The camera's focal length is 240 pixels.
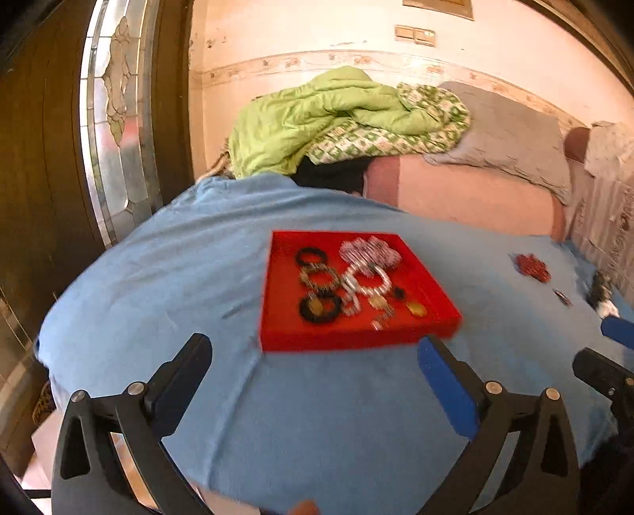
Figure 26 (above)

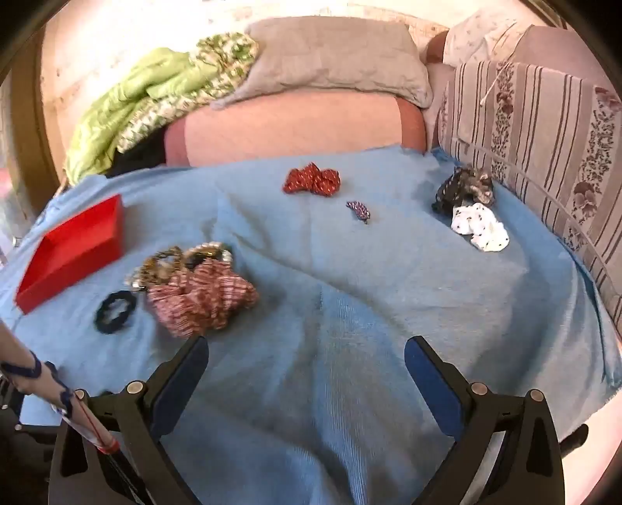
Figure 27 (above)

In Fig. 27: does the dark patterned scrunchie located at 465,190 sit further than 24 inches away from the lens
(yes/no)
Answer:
no
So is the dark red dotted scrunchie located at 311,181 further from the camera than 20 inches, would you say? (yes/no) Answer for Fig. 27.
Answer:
no
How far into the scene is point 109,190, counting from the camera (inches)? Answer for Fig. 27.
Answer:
approximately 18.6 inches
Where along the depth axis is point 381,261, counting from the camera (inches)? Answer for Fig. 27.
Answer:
approximately 9.5 inches
